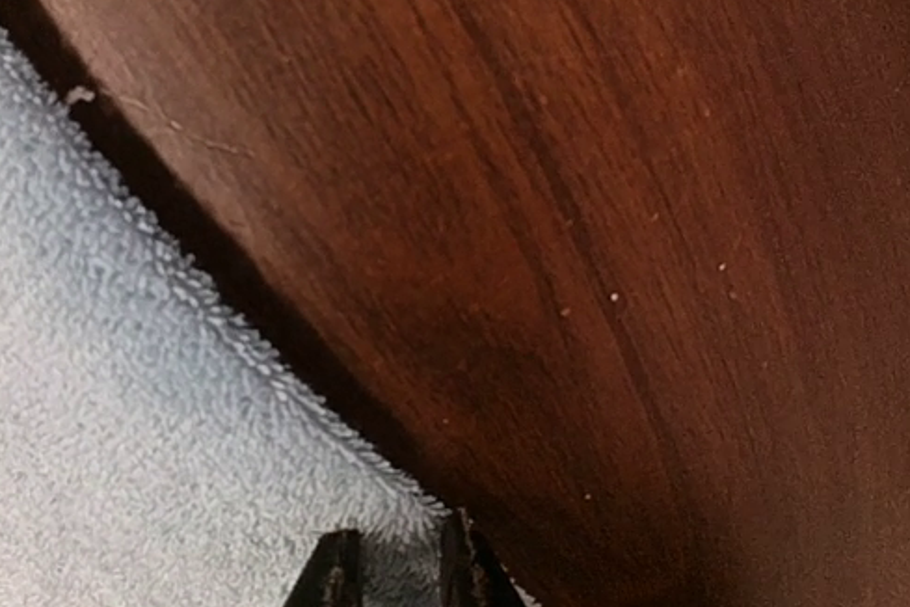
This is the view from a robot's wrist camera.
The towel at (60, 468) is to the right of the end effector, true? Answer in JSON.
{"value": false}
What's the distance from my viewpoint to the towel at (60, 468) (cm)? Answer in JSON.
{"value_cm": 8.8}
